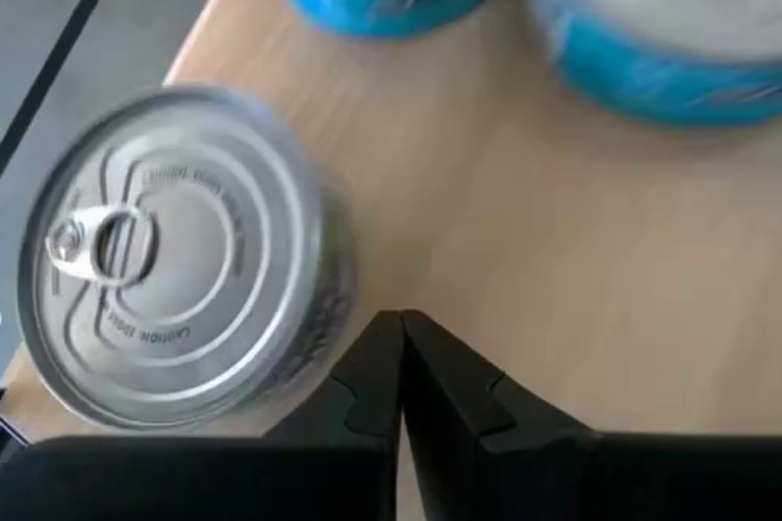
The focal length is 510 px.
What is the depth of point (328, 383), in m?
0.072
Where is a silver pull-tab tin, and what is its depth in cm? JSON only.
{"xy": [76, 240], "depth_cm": 12.4}
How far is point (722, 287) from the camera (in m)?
0.115
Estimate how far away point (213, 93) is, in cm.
11.9
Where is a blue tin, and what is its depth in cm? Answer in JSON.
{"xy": [674, 87], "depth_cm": 11.2}
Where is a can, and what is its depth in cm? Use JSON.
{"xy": [188, 255], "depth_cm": 11.6}
